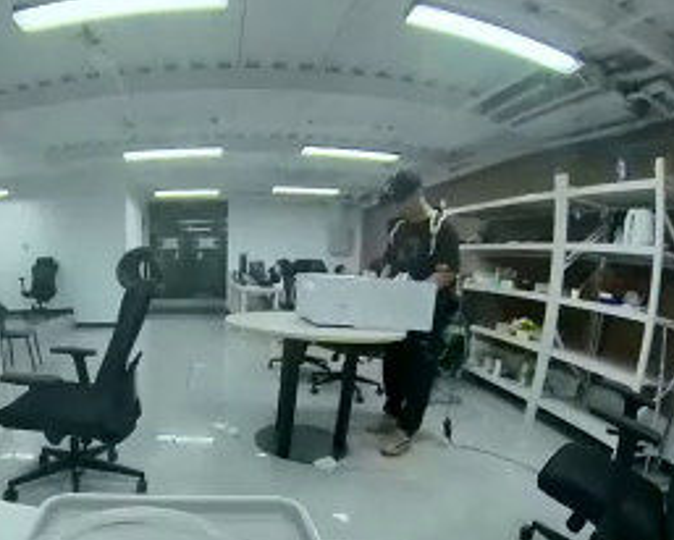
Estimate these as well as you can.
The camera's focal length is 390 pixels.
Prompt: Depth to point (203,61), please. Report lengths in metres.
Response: Approximately 3.49 m.

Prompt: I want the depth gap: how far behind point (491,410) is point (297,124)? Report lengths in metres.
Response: Something like 1.74 m.

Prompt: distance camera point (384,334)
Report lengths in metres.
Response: Looks like 2.05 m.

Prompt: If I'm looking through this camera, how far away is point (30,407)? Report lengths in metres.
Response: It's 1.14 m away.

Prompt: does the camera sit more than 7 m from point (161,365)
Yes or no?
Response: no

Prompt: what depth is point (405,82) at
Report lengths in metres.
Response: Point (405,82) sits about 4.13 m away.

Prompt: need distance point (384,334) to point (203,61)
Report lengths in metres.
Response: I get 2.92 m.

